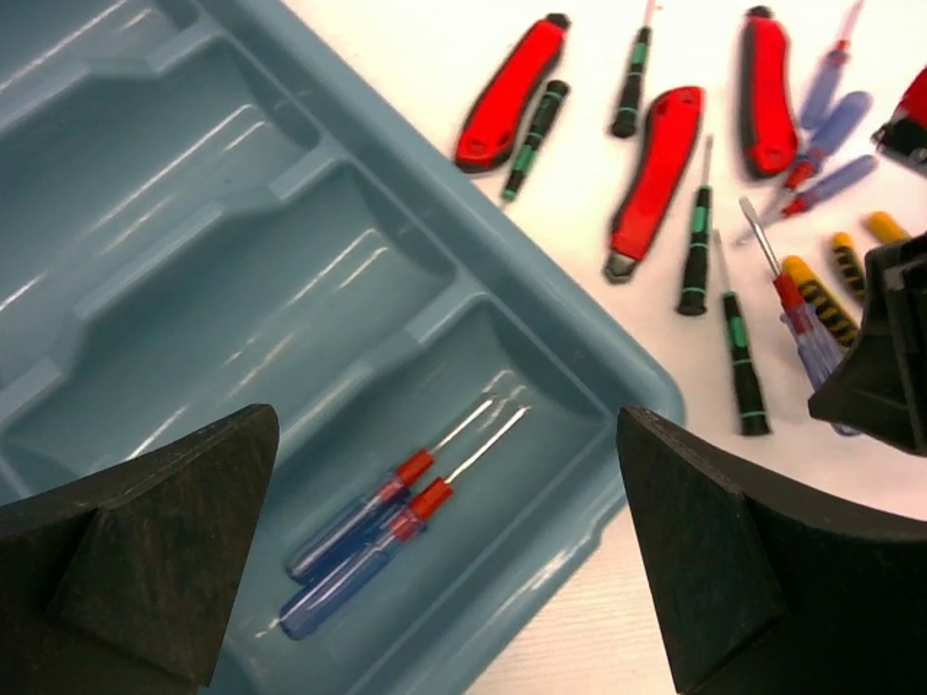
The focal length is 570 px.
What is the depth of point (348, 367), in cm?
28.4
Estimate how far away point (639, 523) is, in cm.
13.2
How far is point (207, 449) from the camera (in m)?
0.111
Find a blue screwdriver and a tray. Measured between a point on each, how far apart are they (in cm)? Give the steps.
Blue screwdriver: at (378, 543), depth ≈ 31.4 cm
Tray: at (233, 232), depth ≈ 31.2 cm
Difference across the image ≈ 19.0 cm
Depth difference = 31.4 − 31.2 = 0.2 cm
Total distance = √(difference across the image² + depth difference²) = √(19.0² + 0.2²) = 19.0 cm
